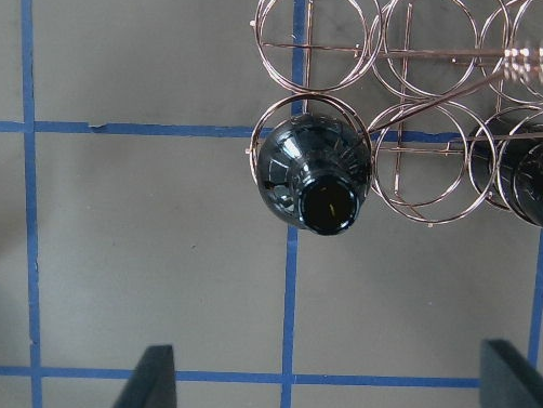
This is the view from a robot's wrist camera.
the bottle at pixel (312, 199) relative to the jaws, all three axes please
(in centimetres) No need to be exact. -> 0 centimeters to the left, 4 centimeters up and 5 centimeters forward.
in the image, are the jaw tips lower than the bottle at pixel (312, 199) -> Yes.
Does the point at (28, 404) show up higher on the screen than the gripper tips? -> No.
